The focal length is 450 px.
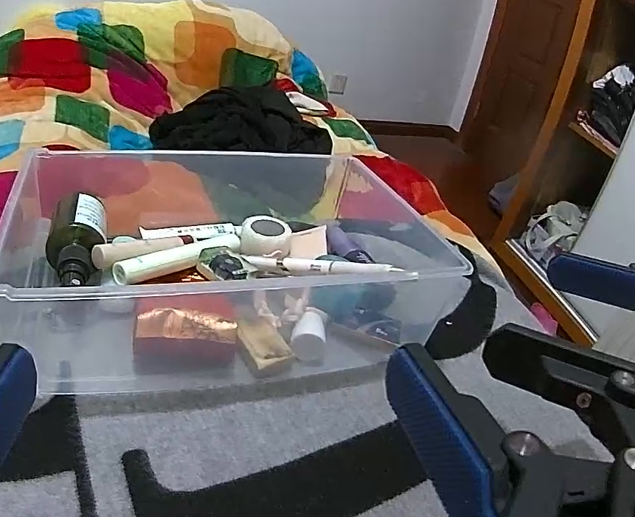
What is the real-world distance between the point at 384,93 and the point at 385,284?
2220 millimetres

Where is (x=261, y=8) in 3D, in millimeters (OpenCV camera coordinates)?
(-190, -1024, 1659)

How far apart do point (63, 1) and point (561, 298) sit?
206.1 centimetres

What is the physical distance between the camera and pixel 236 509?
177 mm

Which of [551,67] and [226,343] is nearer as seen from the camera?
[226,343]

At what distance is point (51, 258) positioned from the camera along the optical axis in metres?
0.249

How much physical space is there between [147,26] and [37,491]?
0.880 meters

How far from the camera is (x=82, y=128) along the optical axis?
2.039ft

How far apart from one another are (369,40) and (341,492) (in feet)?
7.033

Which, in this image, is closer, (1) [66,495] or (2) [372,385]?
(1) [66,495]

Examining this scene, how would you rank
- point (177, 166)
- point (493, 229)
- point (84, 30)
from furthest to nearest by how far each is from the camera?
point (493, 229)
point (84, 30)
point (177, 166)

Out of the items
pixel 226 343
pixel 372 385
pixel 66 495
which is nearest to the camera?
pixel 66 495

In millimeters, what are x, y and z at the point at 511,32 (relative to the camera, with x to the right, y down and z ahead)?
(1081, -1119, 2012)

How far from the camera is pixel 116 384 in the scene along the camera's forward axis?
0.202 metres

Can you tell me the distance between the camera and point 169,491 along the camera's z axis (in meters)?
0.175

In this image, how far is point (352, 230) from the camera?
0.373 metres

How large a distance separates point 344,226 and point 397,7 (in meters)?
1.975

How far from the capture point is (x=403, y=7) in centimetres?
194.3

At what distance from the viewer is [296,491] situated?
0.193m

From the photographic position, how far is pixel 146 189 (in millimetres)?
310

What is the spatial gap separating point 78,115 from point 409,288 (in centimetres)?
62.9

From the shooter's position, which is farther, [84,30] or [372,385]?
[84,30]

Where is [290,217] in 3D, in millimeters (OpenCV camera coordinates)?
(-23, -34, 377)
